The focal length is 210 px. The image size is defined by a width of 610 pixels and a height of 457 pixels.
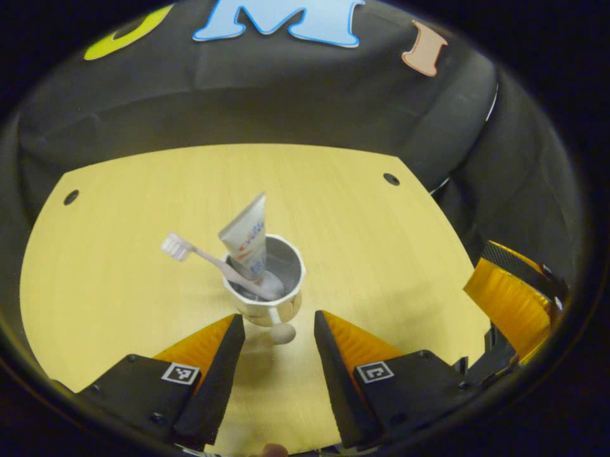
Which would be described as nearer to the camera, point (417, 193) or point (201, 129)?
point (201, 129)

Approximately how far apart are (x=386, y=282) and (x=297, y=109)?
496 millimetres

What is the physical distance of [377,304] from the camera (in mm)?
321

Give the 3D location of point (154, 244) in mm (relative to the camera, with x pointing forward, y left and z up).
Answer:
(286, 264, -32)

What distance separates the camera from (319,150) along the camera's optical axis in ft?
1.921

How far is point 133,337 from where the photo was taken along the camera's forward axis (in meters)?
0.179

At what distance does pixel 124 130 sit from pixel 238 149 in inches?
14.34

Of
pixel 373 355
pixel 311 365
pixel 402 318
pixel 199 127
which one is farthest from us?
pixel 199 127

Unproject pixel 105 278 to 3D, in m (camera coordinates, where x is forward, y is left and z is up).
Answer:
(0.214, 0.343, -0.100)

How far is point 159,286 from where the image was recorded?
0.247m

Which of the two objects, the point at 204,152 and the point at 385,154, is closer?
the point at 204,152

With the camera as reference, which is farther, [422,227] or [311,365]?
[422,227]

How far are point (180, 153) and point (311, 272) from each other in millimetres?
493

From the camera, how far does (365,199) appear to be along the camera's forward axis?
487mm

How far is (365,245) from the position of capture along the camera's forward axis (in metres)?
0.397

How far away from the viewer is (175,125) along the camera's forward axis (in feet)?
1.275

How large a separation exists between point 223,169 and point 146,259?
0.297 m

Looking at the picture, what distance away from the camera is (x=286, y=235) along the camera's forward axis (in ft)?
1.212

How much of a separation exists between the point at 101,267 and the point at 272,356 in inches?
13.75

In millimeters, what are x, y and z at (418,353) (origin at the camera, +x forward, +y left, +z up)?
(72, -61, -70)

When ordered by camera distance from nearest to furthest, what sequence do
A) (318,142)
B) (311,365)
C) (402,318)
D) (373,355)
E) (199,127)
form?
(373,355), (311,365), (402,318), (199,127), (318,142)

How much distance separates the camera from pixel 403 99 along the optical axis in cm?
43.7

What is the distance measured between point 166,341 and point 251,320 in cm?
13.8
